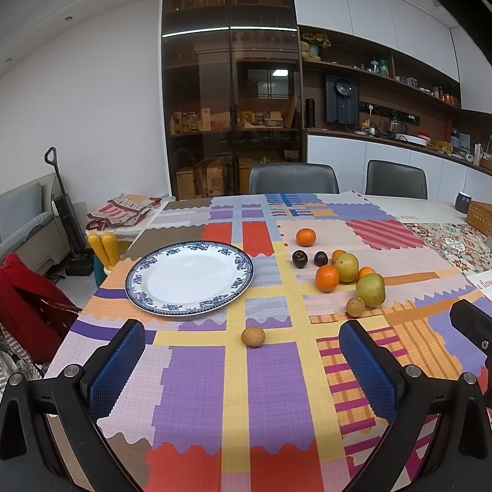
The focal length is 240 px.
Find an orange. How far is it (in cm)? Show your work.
Pixel: (326, 277)
Edge pixels: (327, 264), (327, 291)
Span in pixels = 291 - 264 = 27 px
Physical span: about 4.0 cm
Distance from the camera = focal length * physical span / span in pixels = 240 * 4.0 / 27 = 35.6 cm
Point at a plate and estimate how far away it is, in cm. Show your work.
Pixel: (186, 278)
Edge pixels: (125, 289), (253, 267)
Span in pixels = sqrt((253 - 125)^2 + (289 - 267)^2) = 130 px
Physical span: about 21.3 cm
Distance from the camera = focal length * physical span / span in pixels = 240 * 21.3 / 130 = 39.3 cm
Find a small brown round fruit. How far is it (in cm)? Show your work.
Pixel: (252, 335)
Edge pixels: (240, 336), (264, 336)
Span in pixels = 264 - 240 = 24 px
Physical span: about 2.8 cm
Distance from the camera = focal length * physical span / span in pixels = 240 * 2.8 / 24 = 28.0 cm
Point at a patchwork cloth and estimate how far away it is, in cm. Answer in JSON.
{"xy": [209, 413], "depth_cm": 19.0}
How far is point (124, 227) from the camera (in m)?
1.267
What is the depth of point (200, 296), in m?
0.343
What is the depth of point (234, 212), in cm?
66.7
